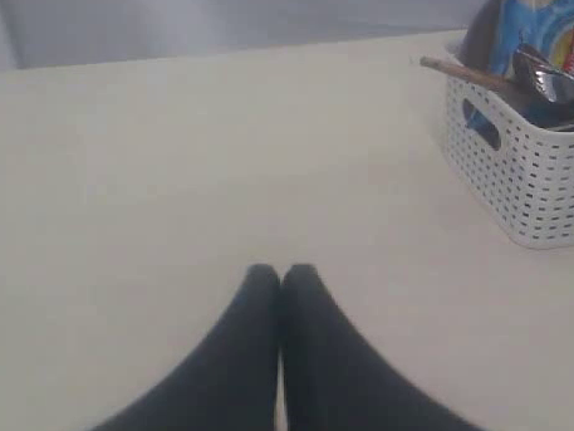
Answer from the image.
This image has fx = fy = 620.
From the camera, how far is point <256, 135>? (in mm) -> 524 millimetres.
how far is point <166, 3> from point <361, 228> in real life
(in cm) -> 38.3 centimetres.
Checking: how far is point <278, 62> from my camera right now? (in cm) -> 64.0 centimetres.
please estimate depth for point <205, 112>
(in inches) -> 22.0 inches.
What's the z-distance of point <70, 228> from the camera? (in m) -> 0.441 metres.
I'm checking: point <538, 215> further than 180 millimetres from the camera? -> Yes.
